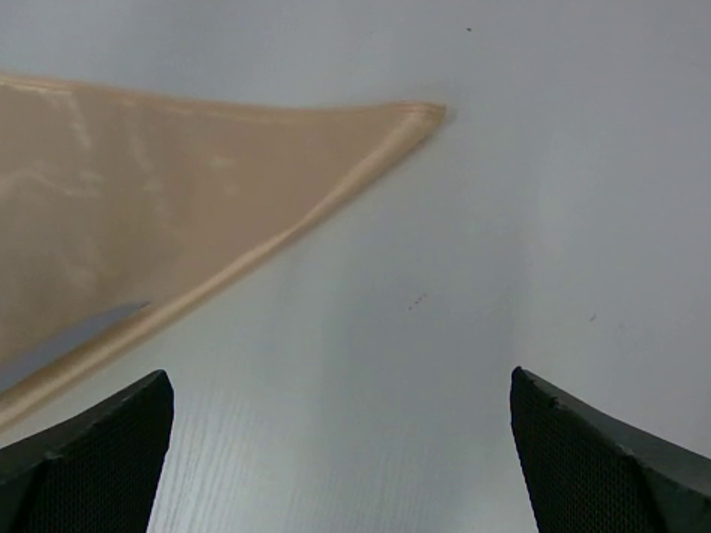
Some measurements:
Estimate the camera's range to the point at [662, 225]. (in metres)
about 0.368 m

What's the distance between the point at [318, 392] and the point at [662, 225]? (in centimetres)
about 23.7 cm

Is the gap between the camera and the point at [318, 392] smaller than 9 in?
no

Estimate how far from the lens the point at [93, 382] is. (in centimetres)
about 37.4 cm

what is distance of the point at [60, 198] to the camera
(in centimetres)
about 41.5 cm

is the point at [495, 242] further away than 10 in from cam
yes

